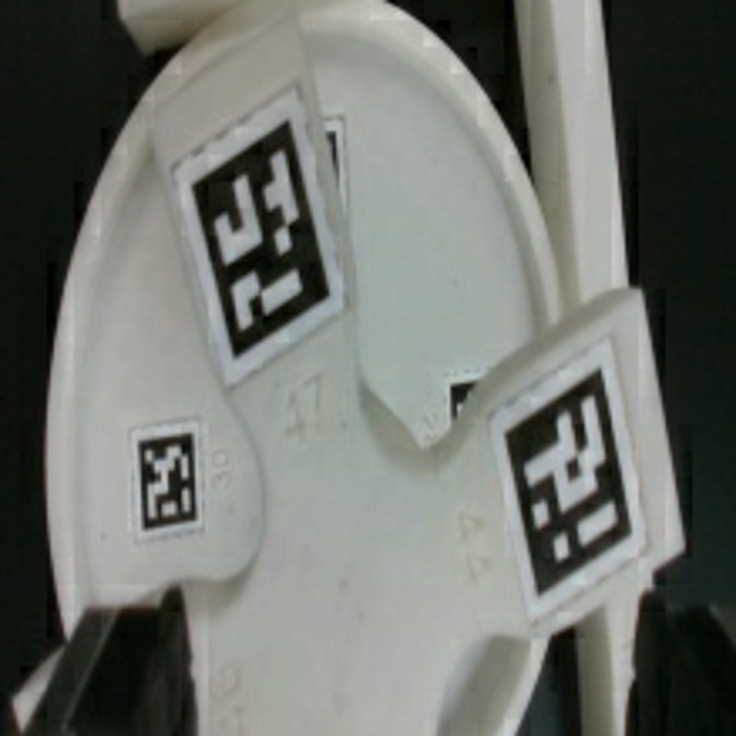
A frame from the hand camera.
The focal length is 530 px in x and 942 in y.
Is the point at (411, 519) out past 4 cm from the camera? Yes
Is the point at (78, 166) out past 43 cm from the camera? No
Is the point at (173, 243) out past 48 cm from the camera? No
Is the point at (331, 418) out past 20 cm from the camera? No
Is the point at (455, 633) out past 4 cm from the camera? Yes
